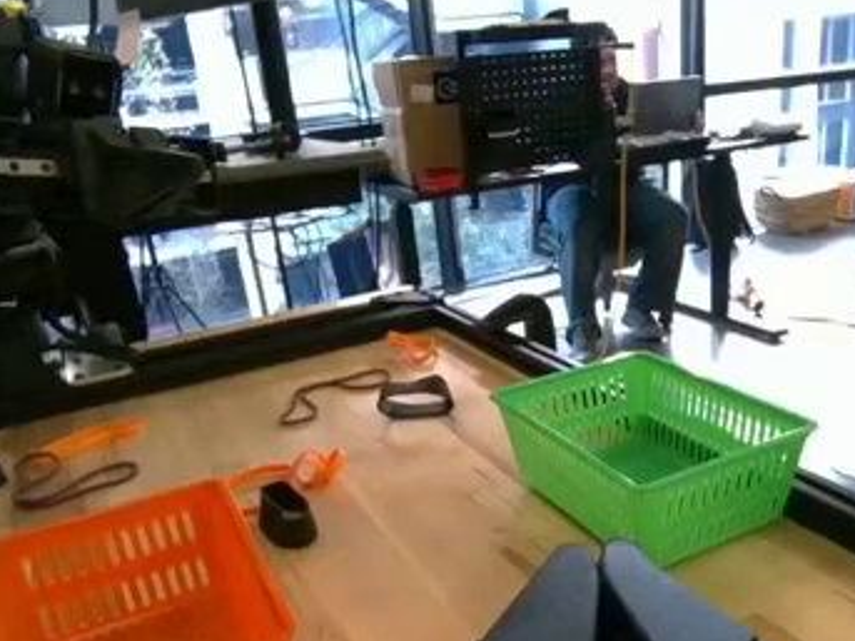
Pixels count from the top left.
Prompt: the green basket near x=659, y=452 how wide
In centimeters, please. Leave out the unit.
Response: 17.4

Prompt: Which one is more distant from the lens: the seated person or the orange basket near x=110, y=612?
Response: seated person

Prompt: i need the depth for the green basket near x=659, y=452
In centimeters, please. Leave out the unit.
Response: 49.8

